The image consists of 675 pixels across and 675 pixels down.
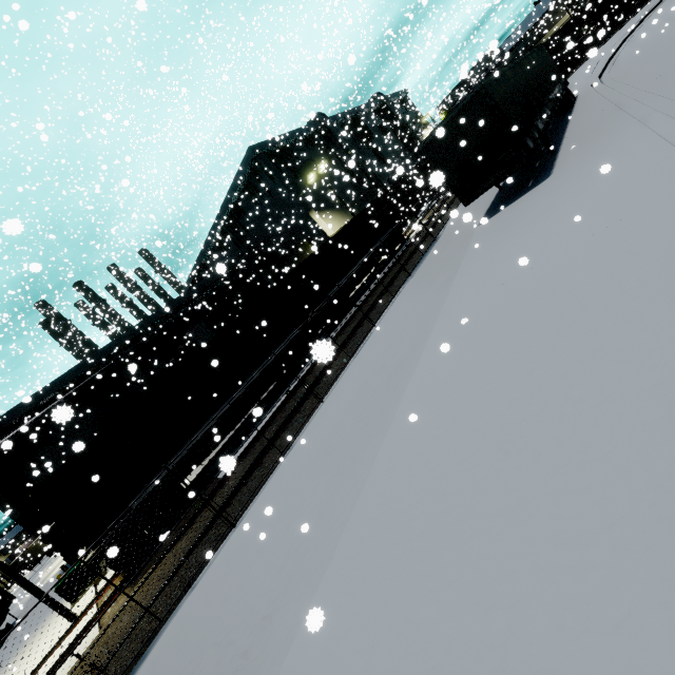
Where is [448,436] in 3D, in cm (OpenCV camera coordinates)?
(152, 135, 461)

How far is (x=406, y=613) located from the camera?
10.2 ft

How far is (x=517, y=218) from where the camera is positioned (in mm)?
10047

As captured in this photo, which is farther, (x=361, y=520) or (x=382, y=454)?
(x=382, y=454)

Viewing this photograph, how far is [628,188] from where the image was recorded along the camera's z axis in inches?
251

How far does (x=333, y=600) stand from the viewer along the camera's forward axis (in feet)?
12.7

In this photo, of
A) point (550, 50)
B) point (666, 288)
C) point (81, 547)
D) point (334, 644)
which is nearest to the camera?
point (334, 644)

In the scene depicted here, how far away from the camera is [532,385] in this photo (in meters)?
4.18

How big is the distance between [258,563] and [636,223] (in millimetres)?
8578

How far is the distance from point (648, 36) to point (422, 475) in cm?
3004

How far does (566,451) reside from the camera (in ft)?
10.4

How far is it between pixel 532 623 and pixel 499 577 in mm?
385

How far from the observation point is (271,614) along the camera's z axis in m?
5.10

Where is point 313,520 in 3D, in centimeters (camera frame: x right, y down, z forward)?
(-44, 336, 620)

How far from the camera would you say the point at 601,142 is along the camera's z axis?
9742 mm

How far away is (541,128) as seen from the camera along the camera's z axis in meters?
12.7

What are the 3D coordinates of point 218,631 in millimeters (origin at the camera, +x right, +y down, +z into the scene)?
(-1932, 4783, 5496)

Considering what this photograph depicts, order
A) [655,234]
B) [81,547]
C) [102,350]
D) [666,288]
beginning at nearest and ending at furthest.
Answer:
[666,288] < [655,234] < [81,547] < [102,350]

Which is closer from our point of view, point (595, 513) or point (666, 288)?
point (595, 513)

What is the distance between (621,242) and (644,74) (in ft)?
47.5

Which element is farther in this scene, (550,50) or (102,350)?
(550,50)

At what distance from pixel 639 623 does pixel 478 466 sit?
1846 mm

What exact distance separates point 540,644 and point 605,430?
5.91 ft
